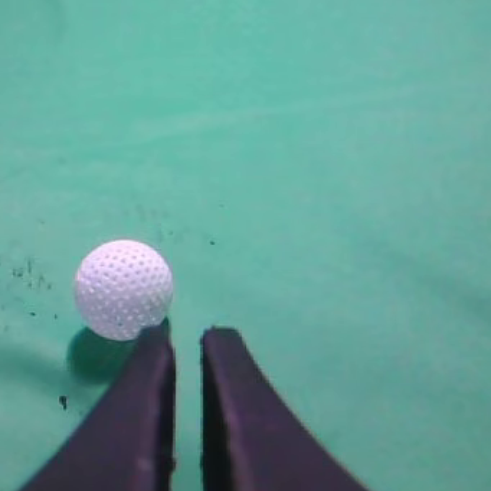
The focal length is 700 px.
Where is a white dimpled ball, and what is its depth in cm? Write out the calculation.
Location: (124, 290)
Endpoints: (124, 239), (124, 340)
Size in the image = 340 - 239 = 101 px
Actual size ~ 3.9 cm
Distance from the camera = focal length * actual size / size in the image = 700 * 3.9 / 101 = 27.0 cm
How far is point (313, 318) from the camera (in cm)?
27.2
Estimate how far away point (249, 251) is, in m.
0.308
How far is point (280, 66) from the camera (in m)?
0.411
